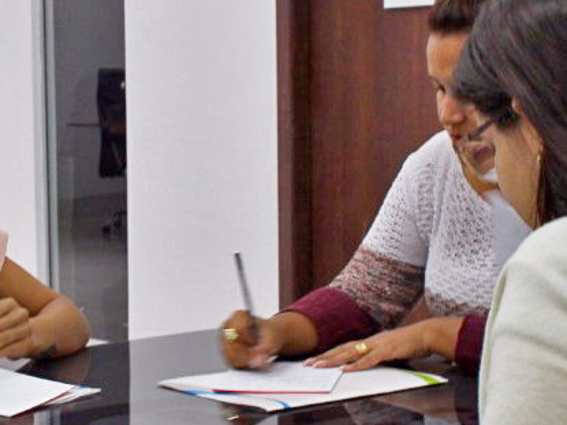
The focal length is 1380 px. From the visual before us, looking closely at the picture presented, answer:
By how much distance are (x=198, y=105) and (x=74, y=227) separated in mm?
888

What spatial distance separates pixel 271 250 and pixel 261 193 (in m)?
0.17

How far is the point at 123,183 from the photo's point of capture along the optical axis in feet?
15.6

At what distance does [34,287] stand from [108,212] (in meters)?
2.28

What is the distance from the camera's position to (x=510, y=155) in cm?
138

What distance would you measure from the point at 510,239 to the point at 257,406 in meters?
0.71

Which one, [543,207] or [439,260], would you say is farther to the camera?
[439,260]

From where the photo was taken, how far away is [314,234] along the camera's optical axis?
418cm

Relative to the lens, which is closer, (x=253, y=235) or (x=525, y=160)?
(x=525, y=160)

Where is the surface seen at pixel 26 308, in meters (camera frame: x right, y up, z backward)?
(-0.46, -0.17, -2.45)

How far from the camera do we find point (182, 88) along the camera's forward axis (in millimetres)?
4393

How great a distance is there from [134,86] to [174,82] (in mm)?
200

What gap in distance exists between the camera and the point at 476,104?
1.36 m

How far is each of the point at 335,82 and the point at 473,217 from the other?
1.61 meters

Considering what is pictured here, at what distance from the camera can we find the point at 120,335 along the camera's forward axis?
4826 millimetres

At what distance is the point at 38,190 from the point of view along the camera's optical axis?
4948 mm

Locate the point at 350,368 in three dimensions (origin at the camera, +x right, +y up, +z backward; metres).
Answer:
(0.10, -0.24, -2.16)

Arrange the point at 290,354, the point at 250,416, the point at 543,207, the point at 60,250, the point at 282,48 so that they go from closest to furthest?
the point at 543,207 → the point at 250,416 → the point at 290,354 → the point at 282,48 → the point at 60,250

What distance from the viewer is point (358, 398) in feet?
6.50

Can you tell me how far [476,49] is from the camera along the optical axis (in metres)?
1.30

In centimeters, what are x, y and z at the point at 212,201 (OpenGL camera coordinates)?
(-22, 3, -434)

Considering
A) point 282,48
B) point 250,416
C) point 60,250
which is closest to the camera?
point 250,416

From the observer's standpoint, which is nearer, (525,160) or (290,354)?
(525,160)
